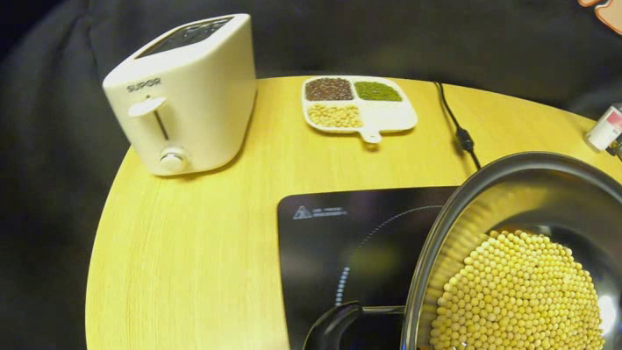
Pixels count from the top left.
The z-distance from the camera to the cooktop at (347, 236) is 0.19m.
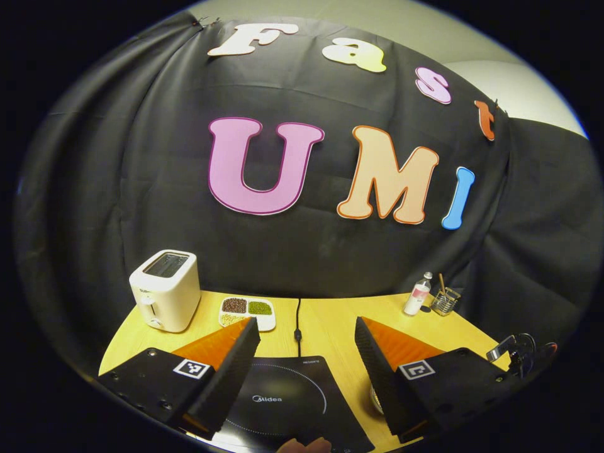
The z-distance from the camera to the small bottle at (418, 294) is 0.54m.
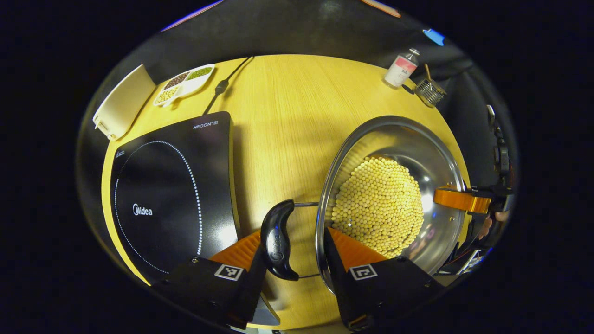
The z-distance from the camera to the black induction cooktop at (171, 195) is 0.11m.
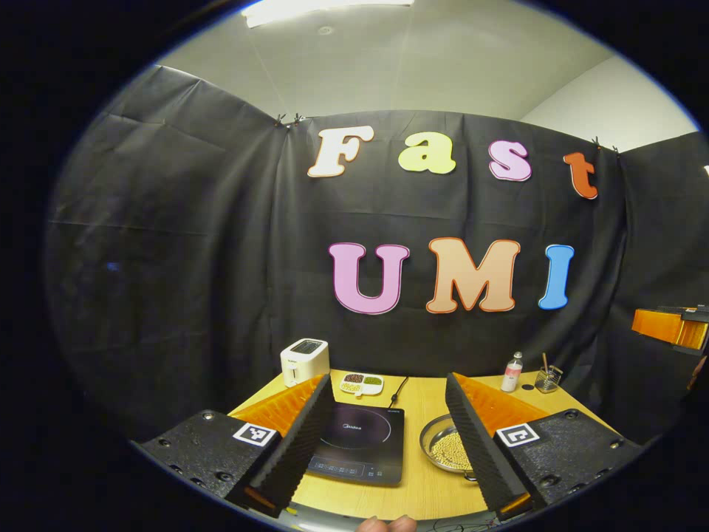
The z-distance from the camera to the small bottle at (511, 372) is 0.60m.
